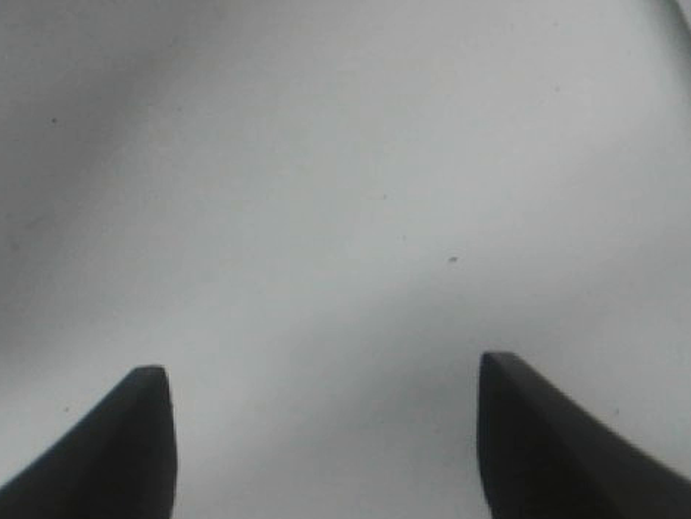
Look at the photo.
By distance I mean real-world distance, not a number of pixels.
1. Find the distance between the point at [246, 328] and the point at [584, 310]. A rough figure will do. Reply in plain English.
Roughly 103 mm in a straight line.
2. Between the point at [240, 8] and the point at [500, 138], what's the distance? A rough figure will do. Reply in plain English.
Straight line: 86 mm.
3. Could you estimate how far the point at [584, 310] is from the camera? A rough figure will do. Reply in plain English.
About 231 mm.
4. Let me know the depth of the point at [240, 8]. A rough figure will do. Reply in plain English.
I'd say 209 mm.
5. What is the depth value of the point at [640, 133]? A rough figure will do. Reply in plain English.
229 mm, roughly.
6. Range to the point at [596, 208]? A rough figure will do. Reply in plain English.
It's about 229 mm away.
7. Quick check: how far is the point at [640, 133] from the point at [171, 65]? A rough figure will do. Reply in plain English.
Somewhere around 143 mm.
